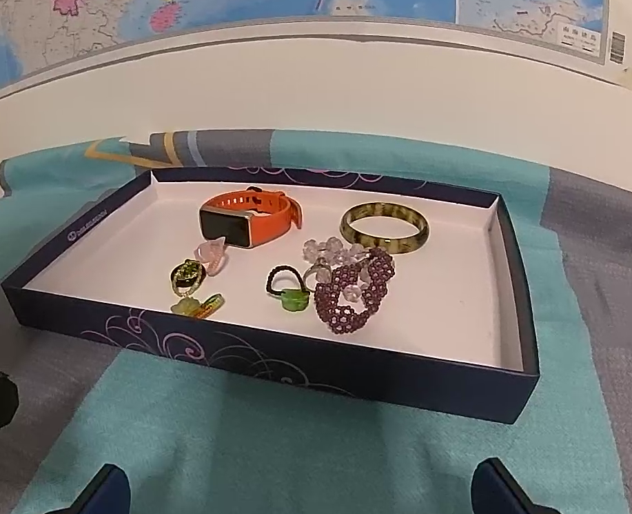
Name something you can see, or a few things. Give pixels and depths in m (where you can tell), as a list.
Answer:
- shallow dark-blue box [269, 366]: 0.180 m
- orange smartwatch [248, 218]: 0.271 m
- purple bead bracelet [358, 294]
- mottled green bangle [386, 228]

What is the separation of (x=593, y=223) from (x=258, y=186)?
0.979 feet

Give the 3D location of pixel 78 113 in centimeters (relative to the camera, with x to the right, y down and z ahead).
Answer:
(-28.9, -19.7, 45.3)

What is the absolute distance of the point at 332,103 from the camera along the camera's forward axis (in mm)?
378

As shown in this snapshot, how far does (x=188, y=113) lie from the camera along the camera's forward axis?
42.1cm

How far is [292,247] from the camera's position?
0.925 feet

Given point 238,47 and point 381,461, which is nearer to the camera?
point 381,461

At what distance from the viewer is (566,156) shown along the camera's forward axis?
331 mm

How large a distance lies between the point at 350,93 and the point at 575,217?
23.0cm

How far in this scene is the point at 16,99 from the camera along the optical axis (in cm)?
46.5

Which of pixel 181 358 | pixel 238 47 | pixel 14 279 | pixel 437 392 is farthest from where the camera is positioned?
pixel 238 47

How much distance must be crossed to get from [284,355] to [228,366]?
0.033m

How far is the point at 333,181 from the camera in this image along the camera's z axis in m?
0.327

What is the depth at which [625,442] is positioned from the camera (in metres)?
0.144

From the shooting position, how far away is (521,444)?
5.92 inches

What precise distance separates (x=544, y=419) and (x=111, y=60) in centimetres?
51.2

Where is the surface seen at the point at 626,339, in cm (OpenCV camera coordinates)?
(18.9, 3.8, 20.3)

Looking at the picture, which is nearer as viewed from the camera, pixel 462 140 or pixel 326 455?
pixel 326 455
